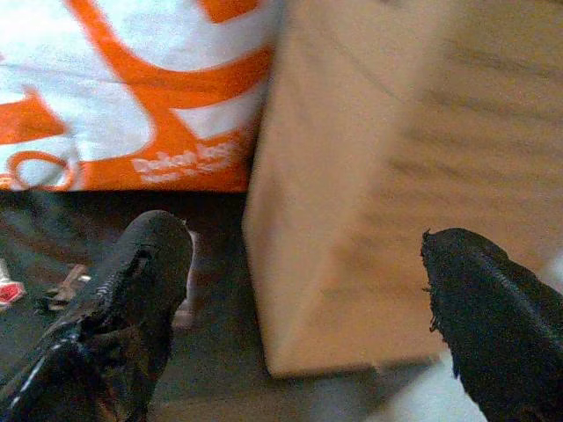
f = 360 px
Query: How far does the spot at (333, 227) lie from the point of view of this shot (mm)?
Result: 158 mm
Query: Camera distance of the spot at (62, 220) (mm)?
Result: 344 mm
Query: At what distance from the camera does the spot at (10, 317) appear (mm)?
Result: 266 mm
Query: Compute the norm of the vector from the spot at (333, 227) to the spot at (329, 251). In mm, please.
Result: 12 mm
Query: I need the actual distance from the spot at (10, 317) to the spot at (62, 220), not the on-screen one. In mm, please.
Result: 105 mm
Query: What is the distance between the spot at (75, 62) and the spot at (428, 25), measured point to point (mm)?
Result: 259 mm
